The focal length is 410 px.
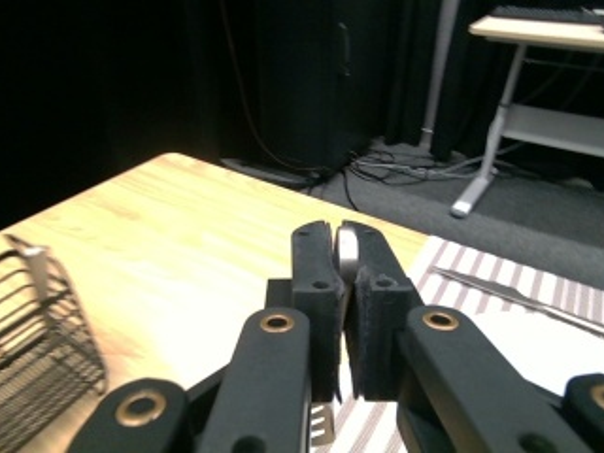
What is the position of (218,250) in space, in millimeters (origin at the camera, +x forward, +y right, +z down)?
(518, -106, 30)

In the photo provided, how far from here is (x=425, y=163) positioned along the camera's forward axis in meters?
2.10

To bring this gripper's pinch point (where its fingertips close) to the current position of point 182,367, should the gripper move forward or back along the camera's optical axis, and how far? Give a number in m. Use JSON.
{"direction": "forward", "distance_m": 0.265}

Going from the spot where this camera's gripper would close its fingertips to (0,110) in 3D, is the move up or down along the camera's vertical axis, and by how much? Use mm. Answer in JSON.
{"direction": "up", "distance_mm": 341}

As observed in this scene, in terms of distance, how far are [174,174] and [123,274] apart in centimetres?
24.3

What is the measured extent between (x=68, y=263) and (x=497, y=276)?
1.679 feet

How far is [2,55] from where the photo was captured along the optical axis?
3.683 ft

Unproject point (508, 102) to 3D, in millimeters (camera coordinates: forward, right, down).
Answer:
(1698, 857, -513)

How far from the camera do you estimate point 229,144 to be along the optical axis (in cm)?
178.4

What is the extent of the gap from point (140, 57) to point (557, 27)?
58.28 inches

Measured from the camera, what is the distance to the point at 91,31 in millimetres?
1306

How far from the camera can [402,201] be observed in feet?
5.92

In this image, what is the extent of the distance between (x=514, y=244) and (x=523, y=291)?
4.047ft

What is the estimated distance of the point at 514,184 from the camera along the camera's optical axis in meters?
1.94

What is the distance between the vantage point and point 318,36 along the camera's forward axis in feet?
4.82

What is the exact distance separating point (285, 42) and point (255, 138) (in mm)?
408

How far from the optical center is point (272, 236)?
54.1 centimetres

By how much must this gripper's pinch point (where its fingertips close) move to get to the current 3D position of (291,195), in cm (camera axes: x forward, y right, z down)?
(51.6, -2.4, -5.4)

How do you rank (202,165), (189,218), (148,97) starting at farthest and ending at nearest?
(148,97)
(202,165)
(189,218)

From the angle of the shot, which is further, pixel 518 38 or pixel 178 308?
pixel 518 38

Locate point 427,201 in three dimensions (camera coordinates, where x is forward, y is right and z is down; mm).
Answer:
(1806, 551, -112)

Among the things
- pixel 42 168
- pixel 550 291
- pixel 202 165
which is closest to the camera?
pixel 550 291

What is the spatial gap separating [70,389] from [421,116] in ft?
7.01

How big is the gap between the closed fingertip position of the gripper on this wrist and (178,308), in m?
0.36

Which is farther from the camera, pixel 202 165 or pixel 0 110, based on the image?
pixel 0 110

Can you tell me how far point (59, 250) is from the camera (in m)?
0.52

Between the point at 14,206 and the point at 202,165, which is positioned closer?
the point at 202,165
